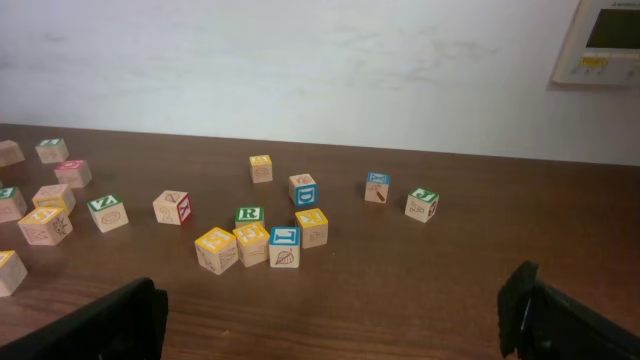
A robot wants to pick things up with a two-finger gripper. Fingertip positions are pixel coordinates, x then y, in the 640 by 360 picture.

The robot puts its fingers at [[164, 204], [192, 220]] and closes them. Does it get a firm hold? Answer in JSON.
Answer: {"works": true}

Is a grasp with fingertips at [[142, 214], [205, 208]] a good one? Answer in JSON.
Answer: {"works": true}

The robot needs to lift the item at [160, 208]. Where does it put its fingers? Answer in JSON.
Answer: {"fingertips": [[136, 221], [208, 209]]}

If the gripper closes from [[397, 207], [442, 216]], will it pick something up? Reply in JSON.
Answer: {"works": true}

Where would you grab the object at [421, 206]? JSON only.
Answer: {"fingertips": [[392, 199], [450, 221]]}

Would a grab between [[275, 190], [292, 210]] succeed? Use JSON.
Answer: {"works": false, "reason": "slips"}

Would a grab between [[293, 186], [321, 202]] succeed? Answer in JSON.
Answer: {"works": true}

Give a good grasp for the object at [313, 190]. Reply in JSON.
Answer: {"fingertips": [[284, 199], [321, 192]]}

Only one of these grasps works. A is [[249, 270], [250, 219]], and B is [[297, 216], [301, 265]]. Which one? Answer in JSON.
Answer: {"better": "A", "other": "off_balance"}

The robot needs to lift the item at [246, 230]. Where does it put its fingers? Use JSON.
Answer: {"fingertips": [[265, 220], [283, 268]]}

